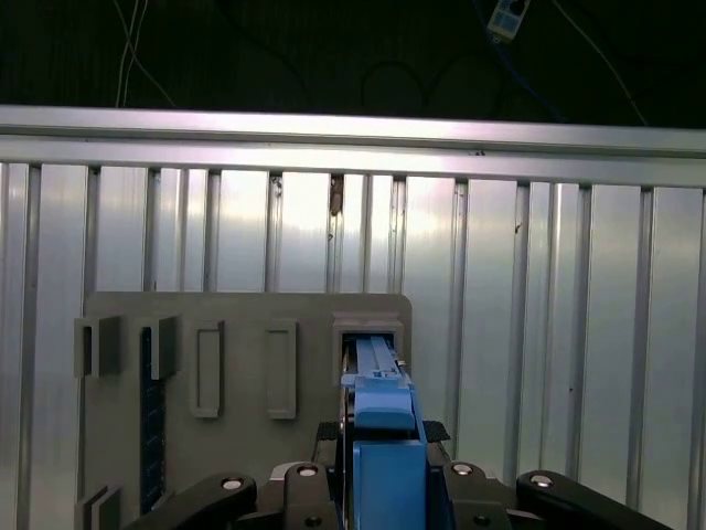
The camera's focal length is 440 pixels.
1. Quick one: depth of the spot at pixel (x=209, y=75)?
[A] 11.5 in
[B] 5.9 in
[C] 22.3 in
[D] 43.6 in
[D] 43.6 in
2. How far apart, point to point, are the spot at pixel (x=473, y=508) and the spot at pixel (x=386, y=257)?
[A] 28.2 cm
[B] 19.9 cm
[B] 19.9 cm
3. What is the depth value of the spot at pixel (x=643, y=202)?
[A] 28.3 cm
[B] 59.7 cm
[A] 28.3 cm
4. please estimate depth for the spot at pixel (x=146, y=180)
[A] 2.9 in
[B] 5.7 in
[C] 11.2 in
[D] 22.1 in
[C] 11.2 in
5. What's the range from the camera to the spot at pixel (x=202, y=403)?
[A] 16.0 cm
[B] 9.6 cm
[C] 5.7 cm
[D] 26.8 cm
[D] 26.8 cm
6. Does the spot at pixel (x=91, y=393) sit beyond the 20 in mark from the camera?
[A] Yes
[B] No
[B] No
